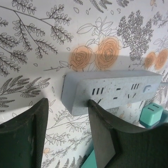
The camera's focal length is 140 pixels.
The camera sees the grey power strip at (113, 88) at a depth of 162mm.
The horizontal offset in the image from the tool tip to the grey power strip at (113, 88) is 54mm to the right.
